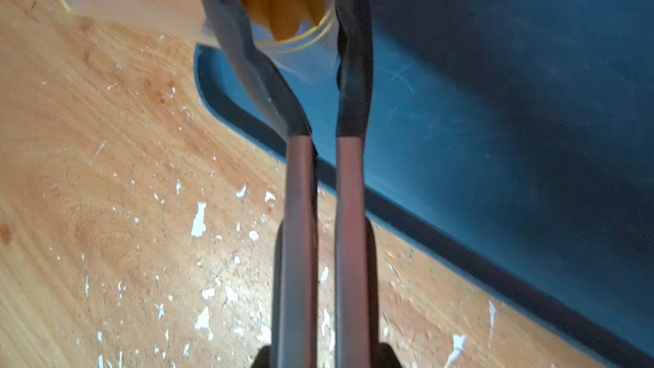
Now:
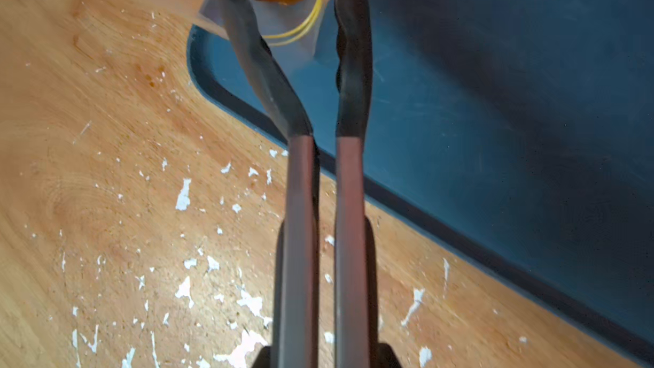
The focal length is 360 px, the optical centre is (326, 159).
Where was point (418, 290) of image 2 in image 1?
[458, 336]
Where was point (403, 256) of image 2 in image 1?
[440, 296]
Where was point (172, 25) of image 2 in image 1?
[180, 36]
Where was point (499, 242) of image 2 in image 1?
[558, 286]
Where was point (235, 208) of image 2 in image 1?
[252, 235]
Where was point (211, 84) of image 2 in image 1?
[221, 100]
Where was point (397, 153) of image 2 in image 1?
[430, 177]
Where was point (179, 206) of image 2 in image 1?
[195, 232]
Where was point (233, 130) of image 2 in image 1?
[247, 150]
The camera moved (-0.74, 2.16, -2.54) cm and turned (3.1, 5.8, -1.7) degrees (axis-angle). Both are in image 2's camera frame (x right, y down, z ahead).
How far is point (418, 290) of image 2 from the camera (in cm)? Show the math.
Match in image 1: (458, 336)
Lens distortion: small, but non-square pixels can throw off triangulation
Depth ~ 19.4 cm
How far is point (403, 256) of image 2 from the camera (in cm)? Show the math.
Match in image 1: (440, 296)
Lens distortion: small, but non-square pixels can throw off triangulation
Depth ~ 19.7 cm
